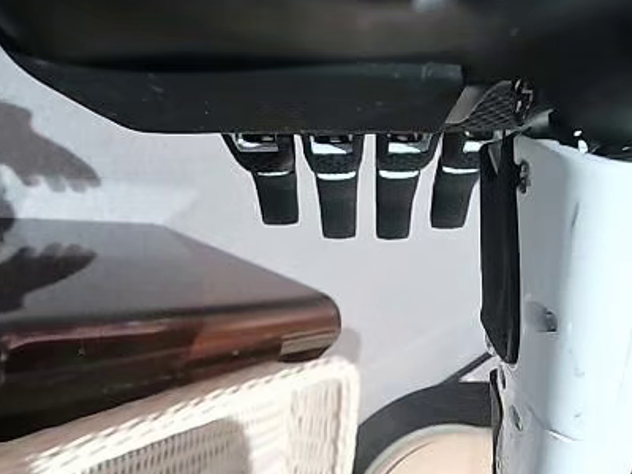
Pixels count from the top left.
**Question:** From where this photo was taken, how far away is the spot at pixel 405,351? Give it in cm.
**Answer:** Around 107.3 centimeters.

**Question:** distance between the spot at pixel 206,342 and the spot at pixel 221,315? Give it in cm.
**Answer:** Best guess: 2.7 centimeters.

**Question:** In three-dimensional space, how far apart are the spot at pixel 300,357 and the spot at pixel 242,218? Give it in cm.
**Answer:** It's about 34.9 centimeters.

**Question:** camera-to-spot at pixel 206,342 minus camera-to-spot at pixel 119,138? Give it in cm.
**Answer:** That's about -25.6 centimeters.

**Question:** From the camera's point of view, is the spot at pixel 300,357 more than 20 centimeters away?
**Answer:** Yes

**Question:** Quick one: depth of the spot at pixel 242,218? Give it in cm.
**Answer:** Depth: 77.4 centimeters.

